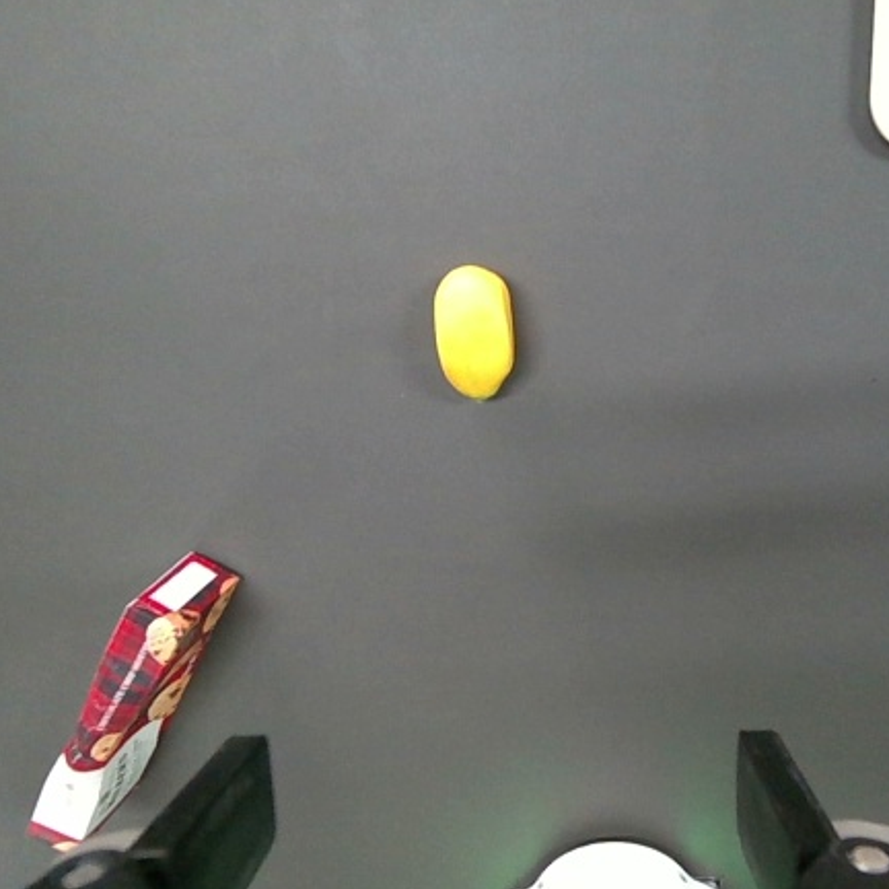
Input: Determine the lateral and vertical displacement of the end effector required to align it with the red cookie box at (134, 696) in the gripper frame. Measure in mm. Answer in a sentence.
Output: The sideways and vertical offset from the gripper's axis to the red cookie box at (134, 696) is 248 millimetres to the left and 135 millimetres down.
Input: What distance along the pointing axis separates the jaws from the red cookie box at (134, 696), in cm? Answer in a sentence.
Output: The remaining forward travel before the fingers are even with the red cookie box at (134, 696) is 31.1 centimetres.
